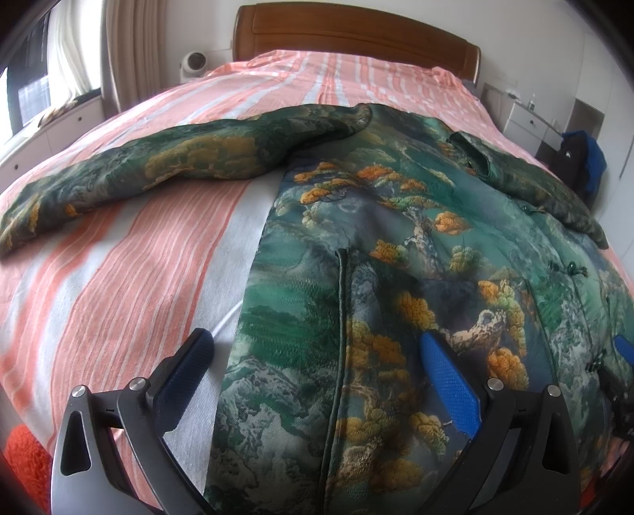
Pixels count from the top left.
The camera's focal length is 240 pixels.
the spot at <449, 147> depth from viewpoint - 31.1 cm.
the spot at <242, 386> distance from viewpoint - 6.9 cm.
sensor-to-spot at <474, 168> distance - 26.0 cm.
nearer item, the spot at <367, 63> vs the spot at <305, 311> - The spot at <305, 311>.
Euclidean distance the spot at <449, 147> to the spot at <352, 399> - 38.2 cm.
